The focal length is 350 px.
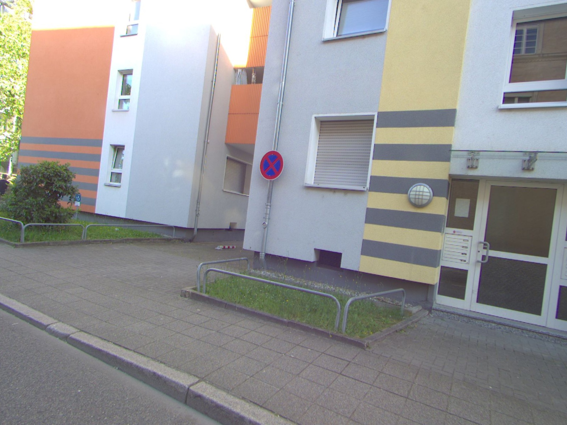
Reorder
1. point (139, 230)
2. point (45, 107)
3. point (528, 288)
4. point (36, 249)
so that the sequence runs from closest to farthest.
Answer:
point (528, 288)
point (36, 249)
point (139, 230)
point (45, 107)

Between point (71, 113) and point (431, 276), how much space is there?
15.0 metres

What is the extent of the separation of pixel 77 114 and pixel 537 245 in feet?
53.0

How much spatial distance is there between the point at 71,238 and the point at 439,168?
875 cm

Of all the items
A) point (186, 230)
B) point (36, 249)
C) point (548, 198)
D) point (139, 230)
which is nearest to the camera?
point (548, 198)

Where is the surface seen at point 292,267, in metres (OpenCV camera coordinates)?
(0.19, 1.09, 7.18)

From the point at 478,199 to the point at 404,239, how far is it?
4.41ft

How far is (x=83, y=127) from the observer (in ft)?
46.1

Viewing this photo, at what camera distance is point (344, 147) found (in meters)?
6.96

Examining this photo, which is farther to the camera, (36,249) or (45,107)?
(45,107)

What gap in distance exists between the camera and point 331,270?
6.77 metres

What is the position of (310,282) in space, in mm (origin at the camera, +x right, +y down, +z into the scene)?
(526, 1331, 6925)

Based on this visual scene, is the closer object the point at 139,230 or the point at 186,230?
the point at 139,230

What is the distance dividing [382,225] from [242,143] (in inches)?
316

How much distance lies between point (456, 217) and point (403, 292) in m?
1.69

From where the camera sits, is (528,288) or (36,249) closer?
(528,288)

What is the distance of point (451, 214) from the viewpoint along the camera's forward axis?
6.11 meters

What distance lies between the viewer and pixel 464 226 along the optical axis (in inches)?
235

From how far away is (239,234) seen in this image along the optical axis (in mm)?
15244

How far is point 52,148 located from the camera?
14.8 meters

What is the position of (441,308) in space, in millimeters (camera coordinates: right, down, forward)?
(2646, 1543, 5886)

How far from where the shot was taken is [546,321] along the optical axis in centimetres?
539

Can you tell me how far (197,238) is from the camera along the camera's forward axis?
41.3 ft
